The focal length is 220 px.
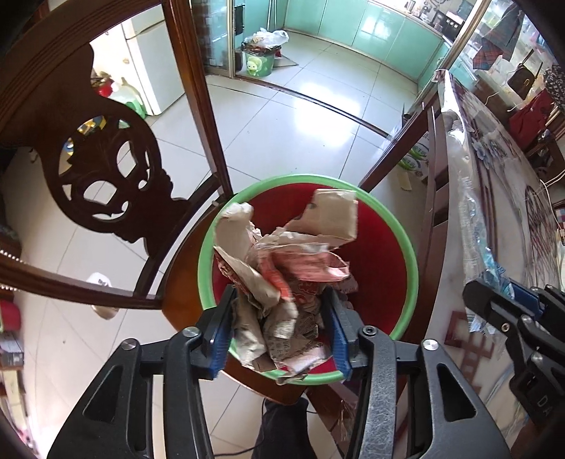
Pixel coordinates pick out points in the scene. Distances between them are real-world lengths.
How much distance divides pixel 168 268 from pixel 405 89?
7.979 ft

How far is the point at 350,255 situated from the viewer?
358mm

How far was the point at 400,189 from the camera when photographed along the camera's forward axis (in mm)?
1082

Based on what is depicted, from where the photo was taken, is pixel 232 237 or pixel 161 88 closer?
pixel 232 237

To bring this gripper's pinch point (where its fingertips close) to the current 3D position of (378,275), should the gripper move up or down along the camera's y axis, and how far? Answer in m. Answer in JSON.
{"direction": "down", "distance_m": 0.028}

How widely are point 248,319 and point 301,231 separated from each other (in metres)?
0.047

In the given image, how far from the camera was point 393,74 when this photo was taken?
64.54 inches

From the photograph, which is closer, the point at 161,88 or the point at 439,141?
the point at 439,141

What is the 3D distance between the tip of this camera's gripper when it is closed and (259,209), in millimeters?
155

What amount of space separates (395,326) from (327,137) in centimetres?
116.5

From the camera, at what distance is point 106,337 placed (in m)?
0.698

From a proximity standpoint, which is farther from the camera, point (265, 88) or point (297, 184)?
point (265, 88)

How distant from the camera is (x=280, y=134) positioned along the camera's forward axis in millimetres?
1124

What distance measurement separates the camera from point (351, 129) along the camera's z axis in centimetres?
120.2

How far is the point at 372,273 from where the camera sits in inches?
12.01

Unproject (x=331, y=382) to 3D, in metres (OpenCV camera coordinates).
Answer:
(0.055, 0.157, 0.182)

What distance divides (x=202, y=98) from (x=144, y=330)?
923 mm

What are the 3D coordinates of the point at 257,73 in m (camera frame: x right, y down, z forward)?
(-0.160, -1.171, 1.287)

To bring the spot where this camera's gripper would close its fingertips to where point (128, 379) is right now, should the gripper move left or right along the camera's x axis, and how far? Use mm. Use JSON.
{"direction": "left", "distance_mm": 48}

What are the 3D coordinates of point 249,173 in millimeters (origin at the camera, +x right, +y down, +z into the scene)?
(-143, -284, 1023)

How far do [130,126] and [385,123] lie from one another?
5.118 feet

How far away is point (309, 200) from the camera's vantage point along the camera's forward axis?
29.3 cm

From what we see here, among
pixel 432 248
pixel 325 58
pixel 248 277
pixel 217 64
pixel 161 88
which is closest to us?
pixel 248 277

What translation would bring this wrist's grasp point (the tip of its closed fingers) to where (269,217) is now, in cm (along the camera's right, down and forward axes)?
(-1.2, -5.6, 17.4)

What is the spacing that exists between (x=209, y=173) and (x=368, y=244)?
917mm

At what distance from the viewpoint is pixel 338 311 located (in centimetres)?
9.1

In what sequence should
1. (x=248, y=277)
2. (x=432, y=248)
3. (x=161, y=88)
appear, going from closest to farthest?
(x=248, y=277) < (x=432, y=248) < (x=161, y=88)
